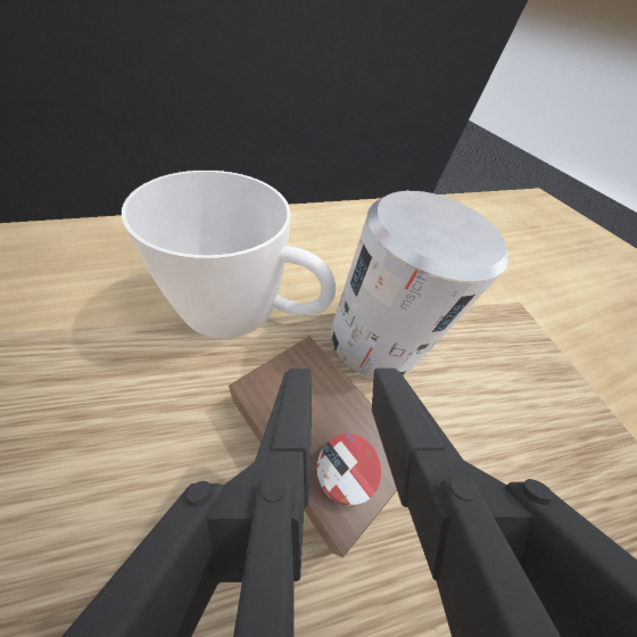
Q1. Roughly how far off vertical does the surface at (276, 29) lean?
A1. ~0°

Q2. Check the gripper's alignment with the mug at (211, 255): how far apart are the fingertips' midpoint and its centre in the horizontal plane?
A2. ~0.130 m

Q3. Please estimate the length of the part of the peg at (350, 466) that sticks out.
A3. ~0.009 m

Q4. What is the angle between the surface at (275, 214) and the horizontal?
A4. ~88°

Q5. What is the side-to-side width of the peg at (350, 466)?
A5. ~0.031 m

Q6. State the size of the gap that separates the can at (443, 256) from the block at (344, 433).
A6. ~0.017 m

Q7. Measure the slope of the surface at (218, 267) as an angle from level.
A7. ~89°

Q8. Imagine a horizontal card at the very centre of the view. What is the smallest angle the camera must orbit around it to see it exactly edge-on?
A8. ~51°

